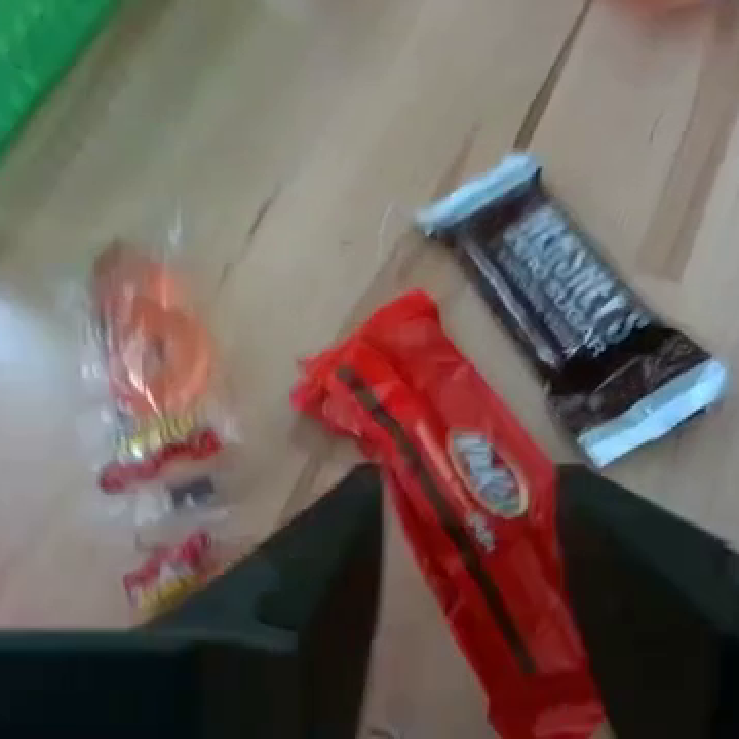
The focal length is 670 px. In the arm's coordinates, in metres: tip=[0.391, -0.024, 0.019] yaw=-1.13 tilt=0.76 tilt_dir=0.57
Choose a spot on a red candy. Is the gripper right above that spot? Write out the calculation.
Red candy: pixel (456, 522)
Spot straight below the gripper: (473, 501)
Offset right in the image ≈ -0.003 m
Offset up in the image ≈ -0.004 m
Image right, in the arm's axes = (cos(yaw), sin(yaw)) = (cos(-1.13), sin(-1.13)) = (0.427, -0.904)
Image up, in the arm's axes = (-sin(yaw), cos(yaw)) = (0.904, 0.427)
Move = offset right × image right + offset up × image up = -0.003 × (0.427, -0.904) + (-0.004) × (0.904, 0.427) = (-0.005, 0.001) m
Target = tip + move = (0.391, -0.024) + (-0.005, 0.001) = (0.386, -0.023) m
Distance to move = √((-0.005)² + 0.001²) = 0.005 m
Lined up (within 0.02 m)? 0.005 < 0.02, so yes
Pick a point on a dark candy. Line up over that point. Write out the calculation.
Dark candy: pixel (573, 308)
Spot straight below the gripper: (473, 501)
Offset right in the image ≈ 0.022 m
Offset up in the image ≈ 0.042 m
Image right, in the arm's axes = (cos(yaw), sin(yaw)) = (cos(-1.13), sin(-1.13)) = (0.427, -0.904)
Image up, in the arm's axes = (-sin(yaw), cos(yaw)) = (0.904, 0.427)
Move = offset right × image right + offset up × image up = 0.022 × (0.427, -0.904) + 0.042 × (0.904, 0.427) = (0.047, -0.002) m
Target = tip + move = (0.391, -0.024) + (0.047, -0.002) = (0.438, -0.026) m
Distance to move = √(0.047² + (-0.002)²) = 0.047 m
Lined up already (within 0.02 m)? 0.047 ≥ 0.02, so no
